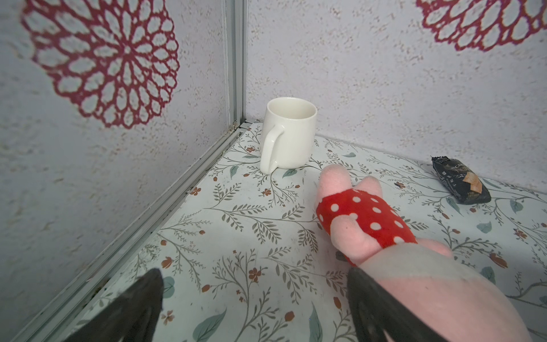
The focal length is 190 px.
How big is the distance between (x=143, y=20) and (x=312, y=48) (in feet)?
0.922

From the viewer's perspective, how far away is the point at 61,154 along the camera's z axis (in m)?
0.190

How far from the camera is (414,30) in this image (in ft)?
0.985

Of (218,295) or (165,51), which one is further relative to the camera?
(165,51)

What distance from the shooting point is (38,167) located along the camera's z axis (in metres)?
0.176

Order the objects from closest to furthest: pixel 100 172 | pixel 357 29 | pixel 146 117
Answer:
1. pixel 100 172
2. pixel 146 117
3. pixel 357 29

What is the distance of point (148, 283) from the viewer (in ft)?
0.280

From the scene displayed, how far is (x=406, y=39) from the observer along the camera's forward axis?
30.9cm

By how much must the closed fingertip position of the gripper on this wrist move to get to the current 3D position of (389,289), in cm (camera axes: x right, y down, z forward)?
(8.6, 2.4, 3.1)

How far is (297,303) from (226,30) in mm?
429

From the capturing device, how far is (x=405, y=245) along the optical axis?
0.154 m

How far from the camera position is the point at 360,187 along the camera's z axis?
9.02 inches

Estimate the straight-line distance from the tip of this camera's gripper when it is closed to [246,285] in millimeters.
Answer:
117

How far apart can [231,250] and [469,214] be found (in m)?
0.337

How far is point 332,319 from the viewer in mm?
176

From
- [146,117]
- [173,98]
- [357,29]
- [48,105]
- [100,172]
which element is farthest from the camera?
[357,29]

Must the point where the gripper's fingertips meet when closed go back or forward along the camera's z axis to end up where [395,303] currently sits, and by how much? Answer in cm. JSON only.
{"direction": "back", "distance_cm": 2.5}

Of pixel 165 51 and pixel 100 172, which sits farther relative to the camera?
pixel 165 51

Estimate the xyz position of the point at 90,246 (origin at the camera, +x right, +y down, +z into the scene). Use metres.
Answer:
(-0.215, 0.091, 0.240)

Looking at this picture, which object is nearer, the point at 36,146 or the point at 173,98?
the point at 36,146

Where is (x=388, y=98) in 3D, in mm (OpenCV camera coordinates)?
(243, -127, 361)

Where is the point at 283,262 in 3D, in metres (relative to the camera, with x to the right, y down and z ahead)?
(0.025, 0.097, 0.213)

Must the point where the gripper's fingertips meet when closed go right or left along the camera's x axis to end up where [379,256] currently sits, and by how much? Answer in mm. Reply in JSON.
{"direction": "right", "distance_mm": 93}

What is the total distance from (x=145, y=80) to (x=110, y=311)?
0.260 meters

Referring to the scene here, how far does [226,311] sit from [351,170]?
27.3cm

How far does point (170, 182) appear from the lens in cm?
34.2

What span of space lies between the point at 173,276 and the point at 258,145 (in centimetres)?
24.9
